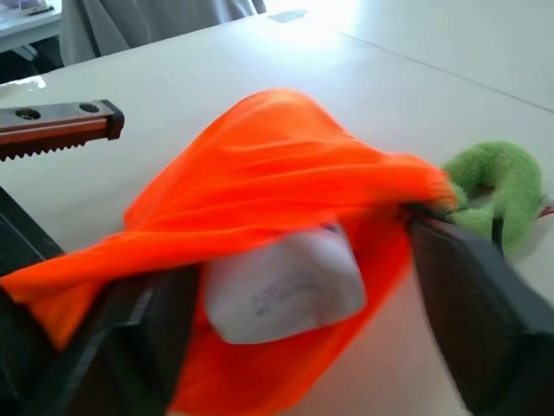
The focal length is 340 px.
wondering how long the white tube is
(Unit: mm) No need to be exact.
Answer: 41
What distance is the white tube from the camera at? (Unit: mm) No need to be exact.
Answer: 81
